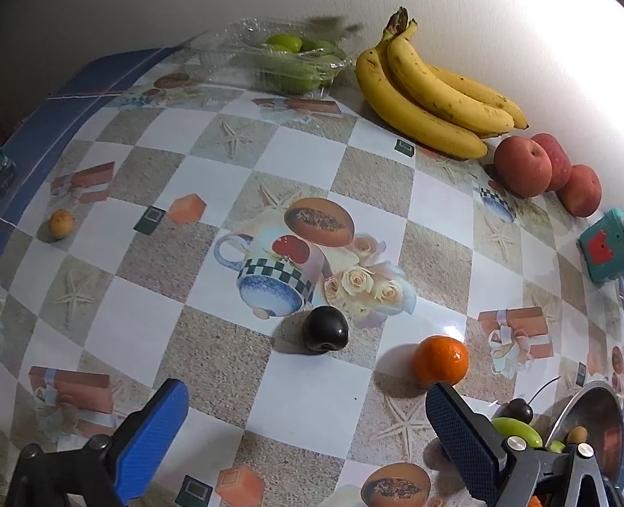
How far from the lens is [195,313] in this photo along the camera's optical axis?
176mm

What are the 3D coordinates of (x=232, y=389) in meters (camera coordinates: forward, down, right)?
(0.157, 0.083, -0.049)

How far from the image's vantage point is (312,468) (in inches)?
5.49

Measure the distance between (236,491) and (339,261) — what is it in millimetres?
173

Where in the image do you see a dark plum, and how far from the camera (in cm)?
[325, 329], 16.1 cm

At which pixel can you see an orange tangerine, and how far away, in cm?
(441, 359), 14.9 cm

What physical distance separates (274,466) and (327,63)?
1.165ft

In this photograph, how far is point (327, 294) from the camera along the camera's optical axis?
193 mm

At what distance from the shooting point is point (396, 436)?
0.154 meters

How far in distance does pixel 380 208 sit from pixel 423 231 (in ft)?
0.132

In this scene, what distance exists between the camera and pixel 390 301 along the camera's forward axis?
0.641ft

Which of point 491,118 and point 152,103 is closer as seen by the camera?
point 491,118

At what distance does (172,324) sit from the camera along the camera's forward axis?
0.560 feet

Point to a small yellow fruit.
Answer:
[60, 223]

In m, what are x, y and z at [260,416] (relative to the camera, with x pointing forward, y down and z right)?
(0.152, 0.098, -0.031)

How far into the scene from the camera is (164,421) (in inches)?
3.02

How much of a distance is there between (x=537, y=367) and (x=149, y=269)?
33.6 centimetres

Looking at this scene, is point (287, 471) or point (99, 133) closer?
point (287, 471)

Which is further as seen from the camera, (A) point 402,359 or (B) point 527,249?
(B) point 527,249

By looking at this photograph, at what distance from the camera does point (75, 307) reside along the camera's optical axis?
0.164 metres
